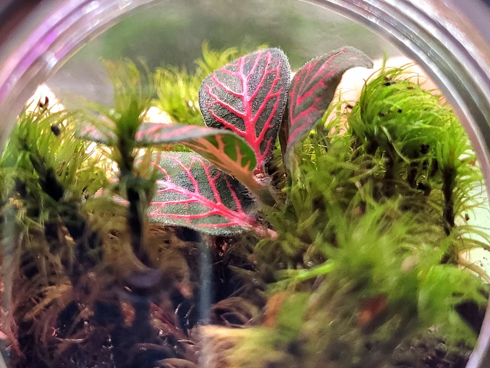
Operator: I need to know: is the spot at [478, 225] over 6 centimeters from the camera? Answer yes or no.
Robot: yes
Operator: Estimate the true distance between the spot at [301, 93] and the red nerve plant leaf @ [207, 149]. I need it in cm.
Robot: 1.8
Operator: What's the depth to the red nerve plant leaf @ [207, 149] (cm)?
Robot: 11.7
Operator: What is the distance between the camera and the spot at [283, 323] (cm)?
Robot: 12.1
